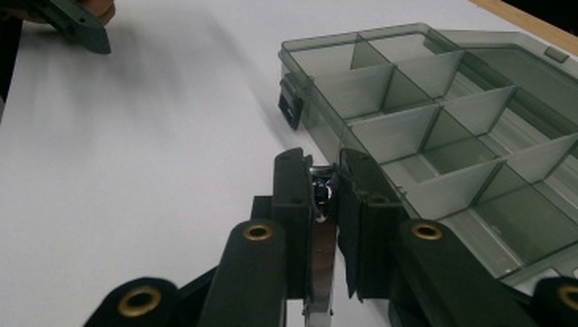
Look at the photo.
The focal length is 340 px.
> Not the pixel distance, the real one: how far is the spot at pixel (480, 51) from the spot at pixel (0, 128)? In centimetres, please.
around 39.7 centimetres
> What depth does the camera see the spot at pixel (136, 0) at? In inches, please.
around 14.9 inches
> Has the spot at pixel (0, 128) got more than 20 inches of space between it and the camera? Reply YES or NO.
NO
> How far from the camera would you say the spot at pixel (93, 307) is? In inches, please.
around 6.1 inches
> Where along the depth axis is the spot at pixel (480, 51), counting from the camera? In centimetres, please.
around 32.2 centimetres
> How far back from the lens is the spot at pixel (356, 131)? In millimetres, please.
around 191 millimetres
